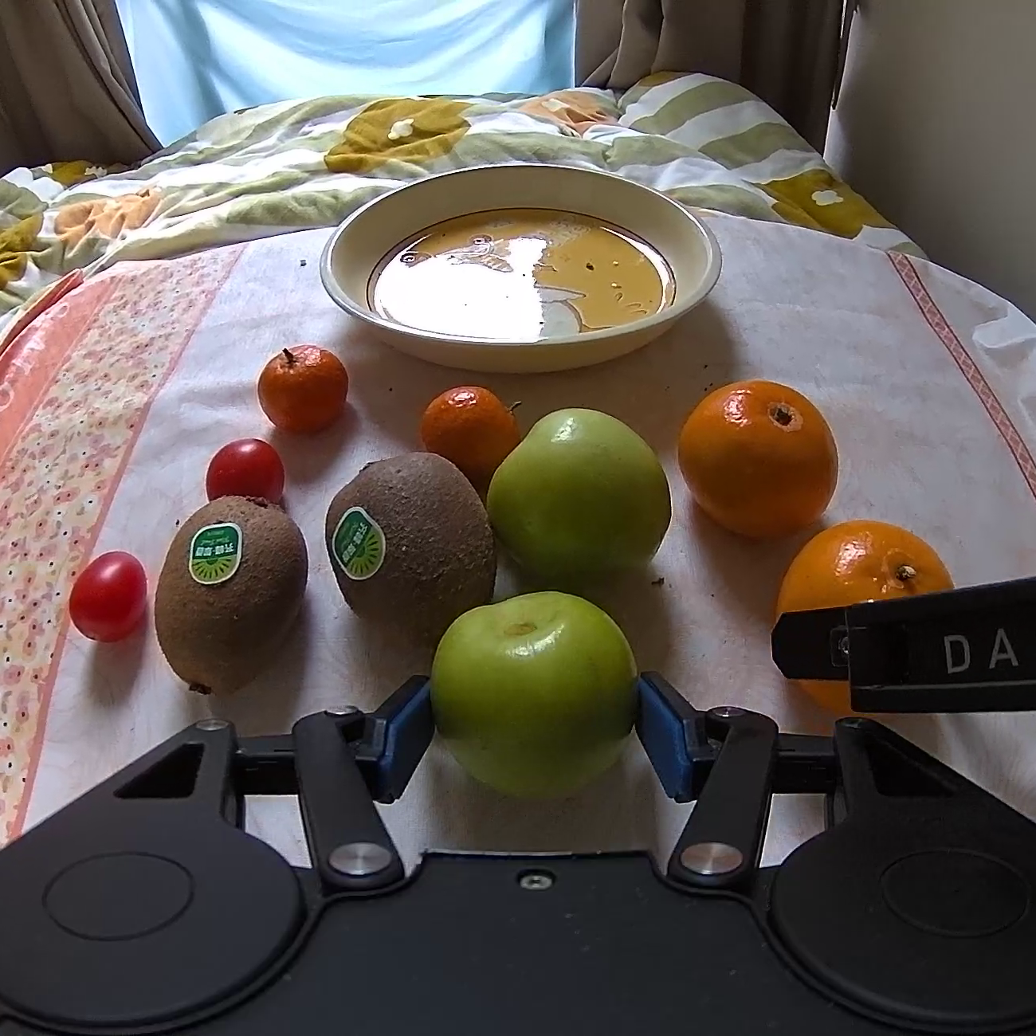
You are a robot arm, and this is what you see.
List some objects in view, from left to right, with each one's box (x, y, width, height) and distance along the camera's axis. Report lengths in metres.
red cherry tomato: [69, 551, 78, 91]; 0.174 m
brown kiwi: [154, 496, 154, 198]; 0.159 m
red cherry tomato: [206, 438, 79, 66]; 0.202 m
large orange: [257, 345, 91, 89]; 0.222 m
cream bowl: [320, 164, 401, 209]; 0.296 m
brown kiwi: [326, 453, 170, 192]; 0.165 m
large orange: [420, 386, 100, 106]; 0.201 m
large orange: [678, 380, 160, 158]; 0.183 m
large orange: [775, 520, 178, 195]; 0.156 m

